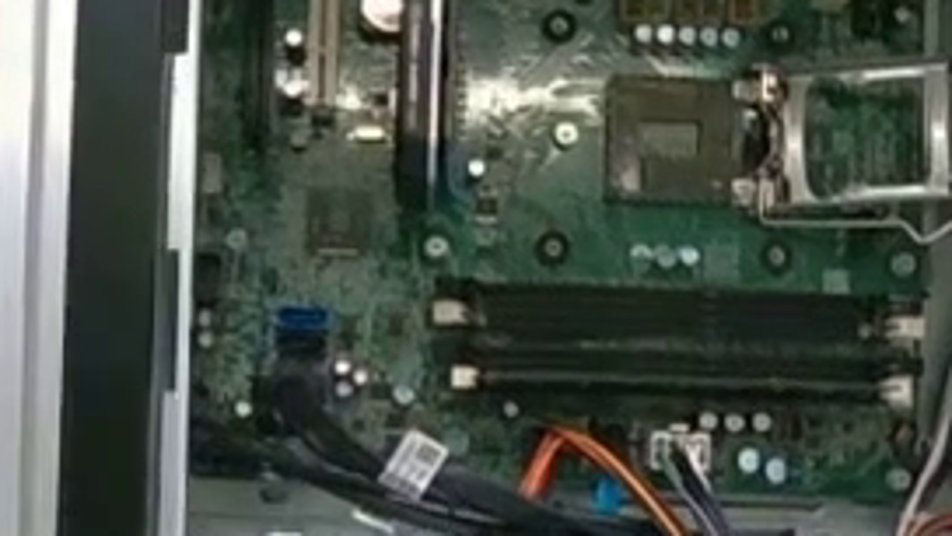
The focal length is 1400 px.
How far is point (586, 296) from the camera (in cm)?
45.7
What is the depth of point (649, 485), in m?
0.44
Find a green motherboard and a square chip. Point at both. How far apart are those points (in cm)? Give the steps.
Green motherboard: pixel (512, 12), depth ≈ 46.4 cm
Square chip: pixel (670, 127), depth ≈ 46.3 cm
Difference in the image plane ≈ 6.5 cm
Depth difference = 46.4 − 46.3 = 0.1 cm
Straight-line distance = √(difference in the image plane² + depth difference²) = √(6.5² + 0.1²) = 6.5 cm
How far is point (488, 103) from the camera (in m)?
0.46
